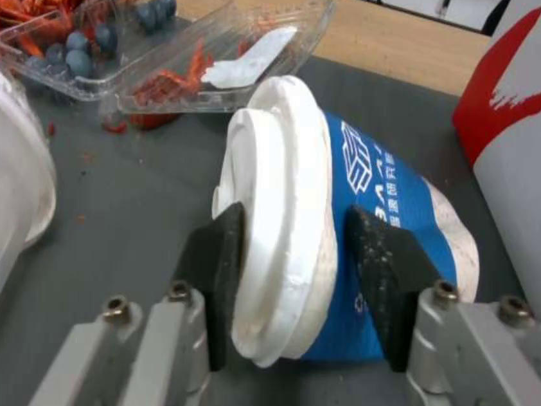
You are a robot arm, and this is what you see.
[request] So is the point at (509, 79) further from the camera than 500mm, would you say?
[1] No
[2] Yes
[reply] 1
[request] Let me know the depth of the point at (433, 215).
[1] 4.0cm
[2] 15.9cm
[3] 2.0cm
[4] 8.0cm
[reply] 2
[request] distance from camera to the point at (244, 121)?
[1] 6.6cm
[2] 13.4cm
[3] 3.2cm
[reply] 2
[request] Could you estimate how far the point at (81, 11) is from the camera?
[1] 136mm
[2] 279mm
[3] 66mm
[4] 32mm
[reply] 2
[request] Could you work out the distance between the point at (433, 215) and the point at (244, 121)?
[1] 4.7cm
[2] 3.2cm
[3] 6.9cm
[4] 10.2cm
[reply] 4
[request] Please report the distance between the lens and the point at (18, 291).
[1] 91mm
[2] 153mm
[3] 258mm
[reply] 2
